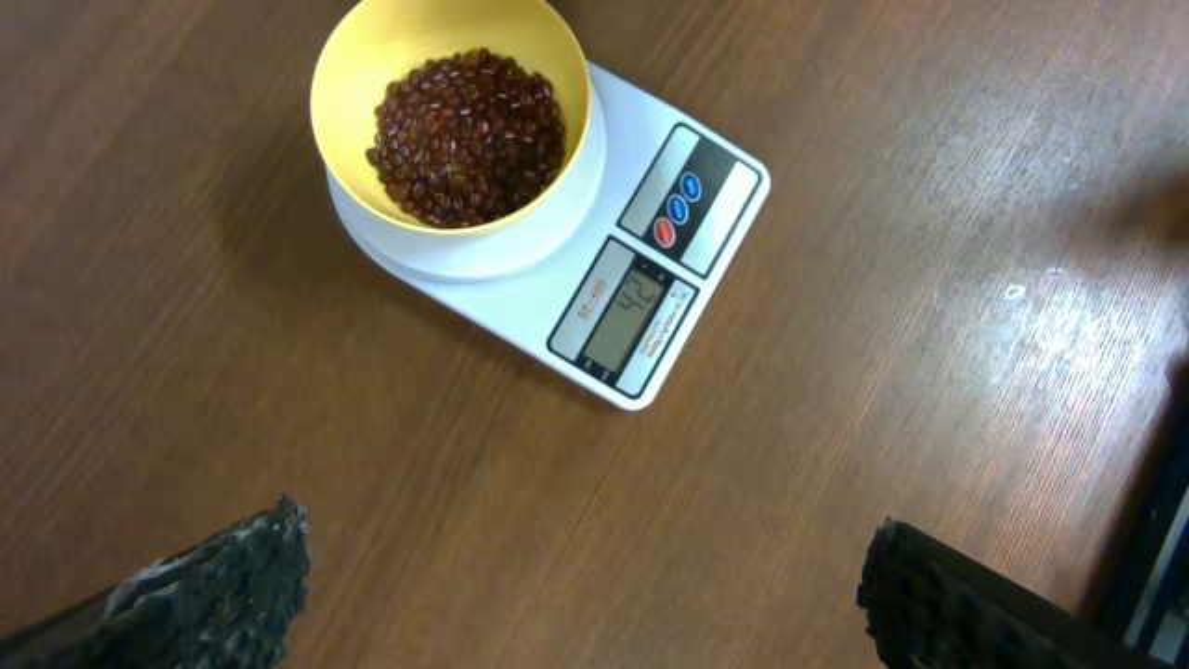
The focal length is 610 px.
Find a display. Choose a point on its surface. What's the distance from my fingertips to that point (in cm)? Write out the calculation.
Where the fingertips would meet: pixel (589, 549), depth ≈ 9.5 cm
Display: pixel (638, 296), depth ≈ 31.4 cm
Forward = object depth − fingertip depth = 31.4 − 9.5 = 21.9 cm
Right of the fingertips ≈ 2.3 cm
Down from the fingertips ≈ -5.4 cm
Distance = √(forward² + right² + down²) = √(21.9² + 2.3² + (-5.4)²) = 22.7 cm
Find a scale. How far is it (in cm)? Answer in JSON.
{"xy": [587, 285], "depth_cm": 31.0}
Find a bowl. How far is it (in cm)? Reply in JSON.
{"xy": [394, 34], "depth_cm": 28.1}
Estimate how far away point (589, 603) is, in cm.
31.1
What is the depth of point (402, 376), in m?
0.325
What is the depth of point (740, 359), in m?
0.330
